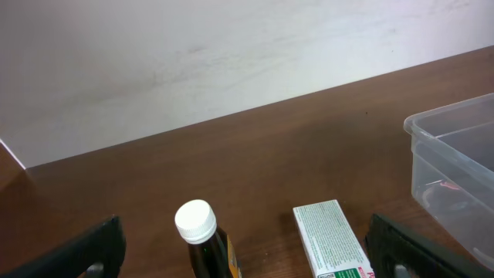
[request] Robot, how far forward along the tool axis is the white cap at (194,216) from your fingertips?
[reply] The white cap at (194,216) is 6.2 cm ahead.
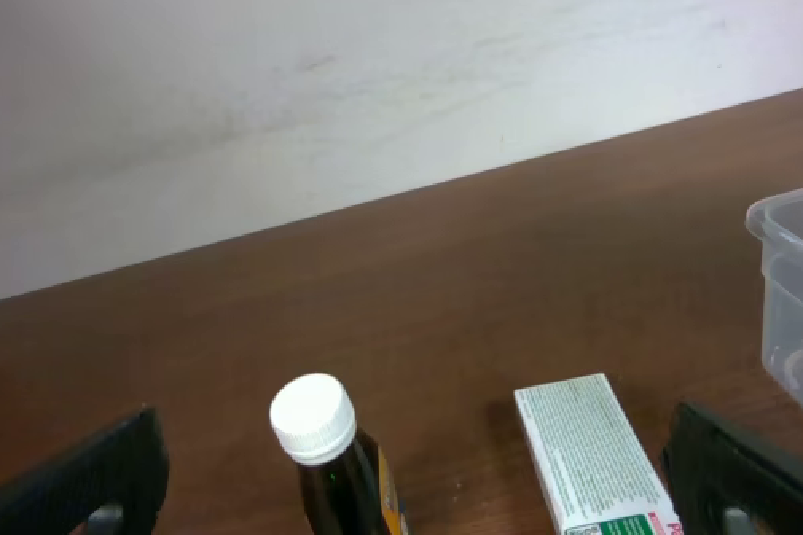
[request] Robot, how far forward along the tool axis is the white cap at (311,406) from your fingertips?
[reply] The white cap at (311,406) is 6.2 cm ahead.
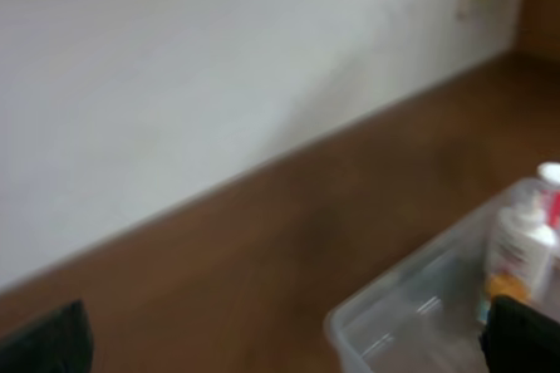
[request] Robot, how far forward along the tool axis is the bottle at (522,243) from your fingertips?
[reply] The bottle at (522,243) is 27.2 cm ahead.
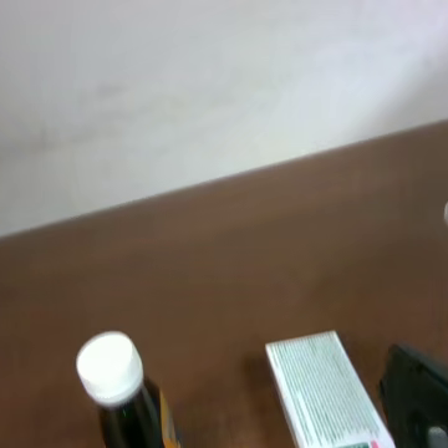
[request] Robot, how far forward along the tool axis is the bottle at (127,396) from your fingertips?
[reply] The bottle at (127,396) is 5.5 cm ahead.
